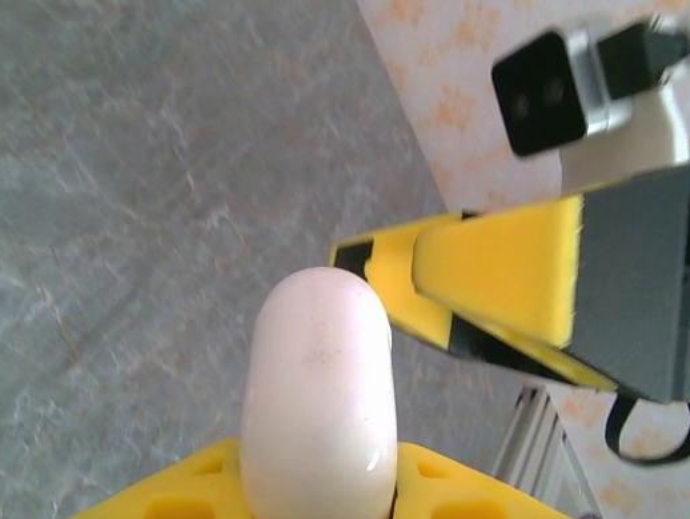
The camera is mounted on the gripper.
If you stretched a string from point (251,263) straight to the white pebble-like charging case at (320,386), how long would it be? Use a full sentence.
A straight line from point (251,263) to the white pebble-like charging case at (320,386) would be 0.299 m long.

Which is more close to camera, the white pebble-like charging case at (320,386) or point (63,223)? Use a full sentence.
Of point (63,223) and the white pebble-like charging case at (320,386), the one nearer the lens is the white pebble-like charging case at (320,386).

What is the direct line distance between point (63,223) and point (685,88)? Use a full sentence.
The vector from point (63,223) to point (685,88) has a length of 0.585 m.

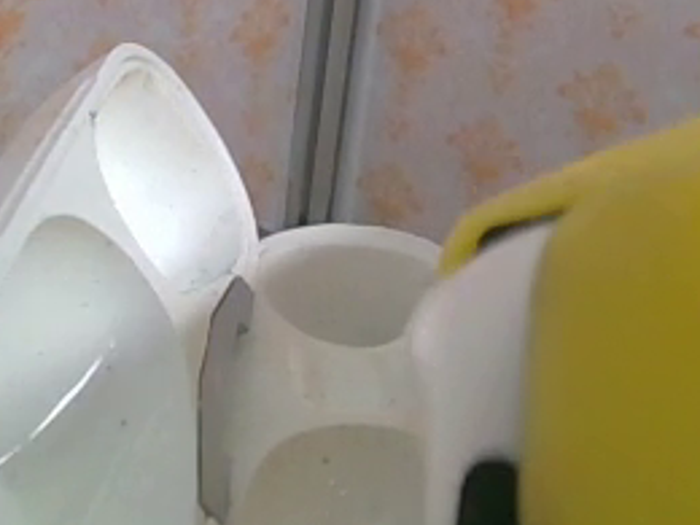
If you stretched a string from point (515,181) straight to point (577,71), how long would it be? Use a full sentence.
A straight line from point (515,181) to point (577,71) would be 0.094 m long.

Which is more close to camera, point (515,181) or point (337,386)? Use a full sentence.
Of point (337,386) and point (515,181), the one nearer the lens is point (337,386).

What is the direct line distance between point (415,122) and point (224,189)? Use a full sentence.
The vector from point (415,122) to point (224,189) has a length of 0.672 m.

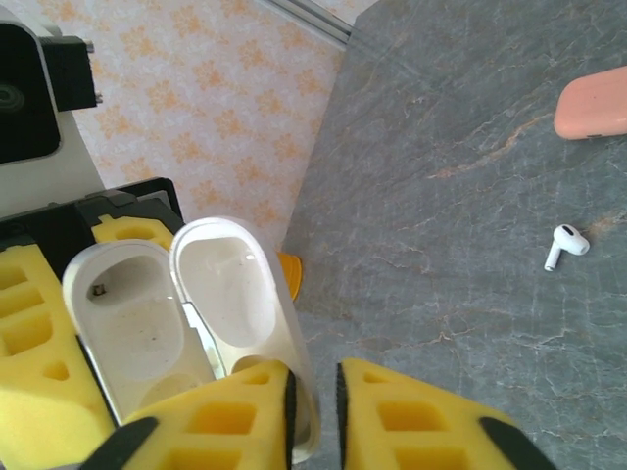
If you stretched a string from point (55,19) straight to the grey counter at (470,245), how long would it be? Use a full sentence.
A straight line from point (55,19) to the grey counter at (470,245) would be 0.709 m long.

Which is more close to camera, point (26,211) or the grey counter at (470,245)? Use a full sentence.
Of the grey counter at (470,245) and point (26,211), the one nearer the lens is point (26,211).

What is the direct line distance between point (511,324) and point (573,271)? Use a full sentence.
The vector from point (511,324) to point (573,271) has a length of 0.058 m.

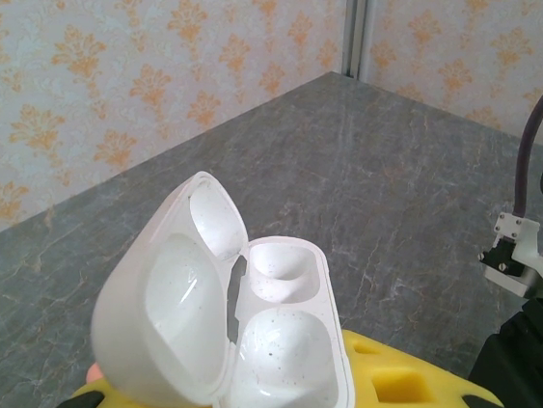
If you stretched a string from point (470,331) straight to the white pebble-shaped charging case at (285,384), how long would it be? Use a full sentence.
A straight line from point (470,331) to the white pebble-shaped charging case at (285,384) would be 0.323 m long.

Which is more close to camera, point (62,128) or the white pebble-shaped charging case at (285,384)? Use a full sentence.
Of the white pebble-shaped charging case at (285,384) and point (62,128), the one nearer the lens is the white pebble-shaped charging case at (285,384).

What is the direct line distance between point (450,36) and point (465,144)? Use a full sentence.
The vector from point (450,36) to point (465,144) has a length of 0.198 m.

